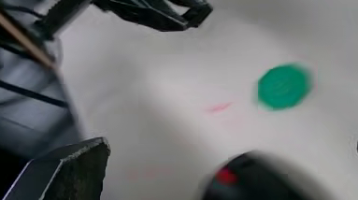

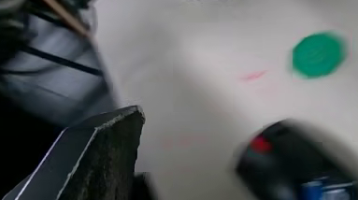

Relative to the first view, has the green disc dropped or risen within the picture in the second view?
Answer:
risen
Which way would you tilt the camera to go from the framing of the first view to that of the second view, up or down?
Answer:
down
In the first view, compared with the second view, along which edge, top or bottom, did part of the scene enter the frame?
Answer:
top
